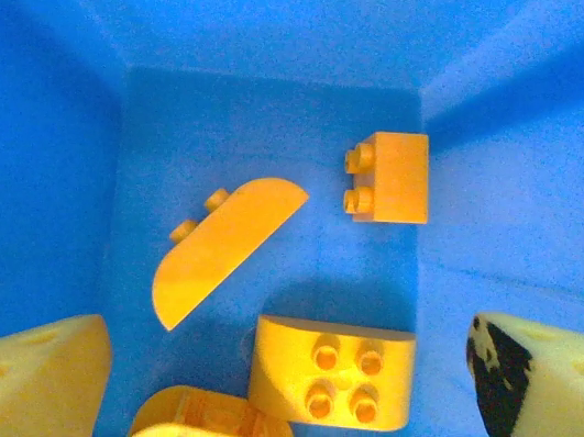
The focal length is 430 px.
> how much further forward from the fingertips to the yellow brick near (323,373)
Something like 0.039 meters.
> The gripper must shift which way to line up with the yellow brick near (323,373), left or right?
Should be right.
